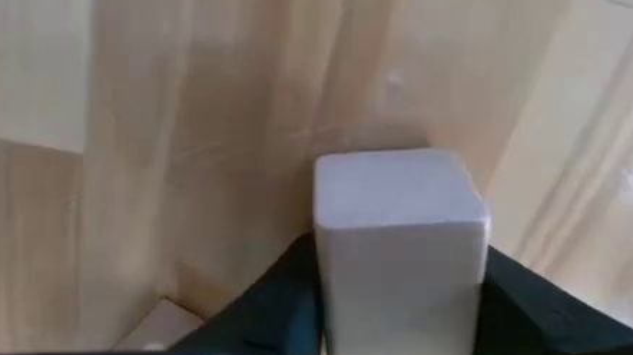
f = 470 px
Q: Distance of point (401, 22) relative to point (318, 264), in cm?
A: 5.2 cm
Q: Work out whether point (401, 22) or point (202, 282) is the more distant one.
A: point (202, 282)
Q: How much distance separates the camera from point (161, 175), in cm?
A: 10.6 cm
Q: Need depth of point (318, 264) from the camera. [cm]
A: 8.5 cm
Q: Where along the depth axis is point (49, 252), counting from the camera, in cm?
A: 11.2 cm
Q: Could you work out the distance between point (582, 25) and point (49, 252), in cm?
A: 13.2 cm
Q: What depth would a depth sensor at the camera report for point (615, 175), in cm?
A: 11.5 cm
